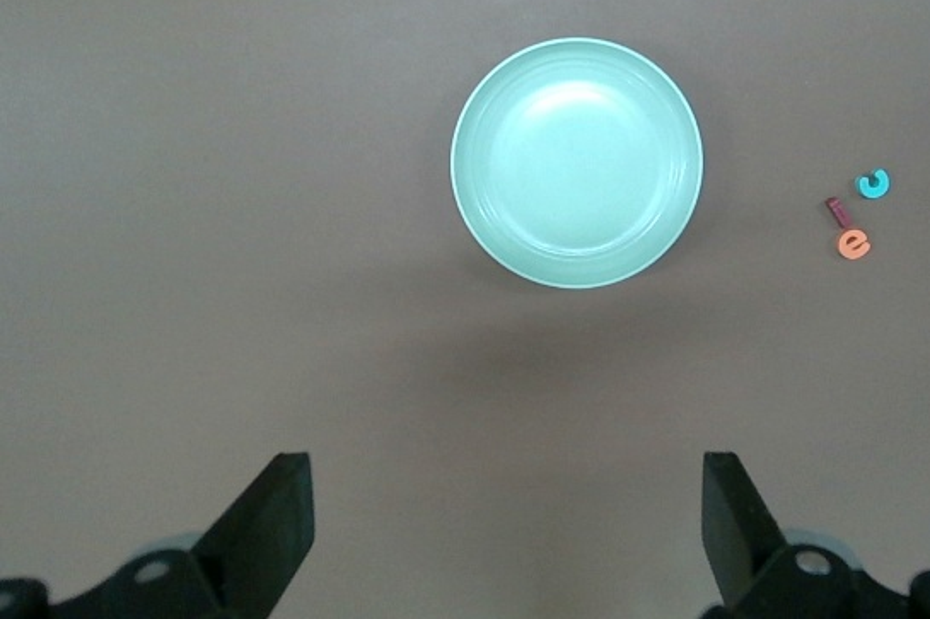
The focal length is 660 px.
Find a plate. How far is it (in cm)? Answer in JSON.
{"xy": [577, 142], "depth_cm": 53.3}
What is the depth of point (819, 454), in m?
0.587
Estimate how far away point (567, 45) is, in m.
0.503
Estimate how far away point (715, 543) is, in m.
0.135
